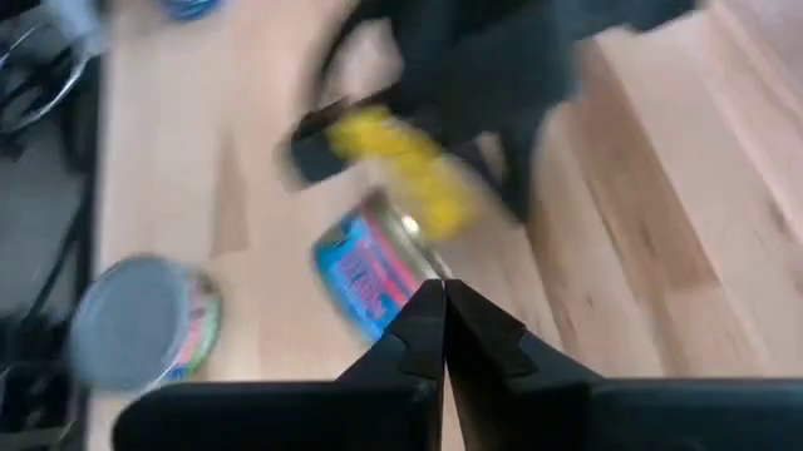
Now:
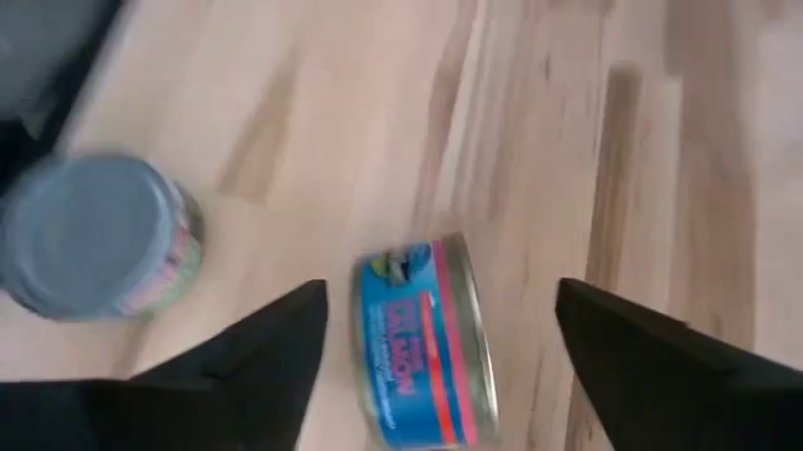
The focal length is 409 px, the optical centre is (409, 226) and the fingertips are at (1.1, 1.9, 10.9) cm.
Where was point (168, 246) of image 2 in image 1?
[189, 305]
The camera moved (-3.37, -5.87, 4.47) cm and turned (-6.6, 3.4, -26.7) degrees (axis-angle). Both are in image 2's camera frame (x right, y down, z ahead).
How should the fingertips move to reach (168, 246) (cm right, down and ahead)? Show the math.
Match in image 1: (189, 305)
Lens distortion: small
With the camera's turn undone = (189, 305) rotated by (6.6, -3.4, 26.7) degrees = (156, 145)
Disparity in y = 145 − 246 = -101 px
Pixels from centre = 145 − 226 = -81 px
Depth = (focal length × move down − pixels from centre × move ahead) ÷ disparity = (409 × (-5.87) − (-81) × 4.47) ÷ (-101) = (-2400.83 − (-362.07)) ÷ (-101) = -2038.76 ÷ (-101) = 20.2 cm
Right of the camera = (x − centre x) × depth ÷ focal length = (168 − 409) × 20.2 ÷ 409 = -11.9 cm
Down from the camera = (y − centre y) × depth ÷ focal length = (246 − 226) × 20.2 ÷ 409 = 1.0 cm
From the fingertips = (right, down, depth) − fingertips = (-11.9, 1.0, 20.2) − (1.1, 1.9, 10.9) = (-13.0, -0.9, 9.3) cm
Would closing now pinch that exact spot? no
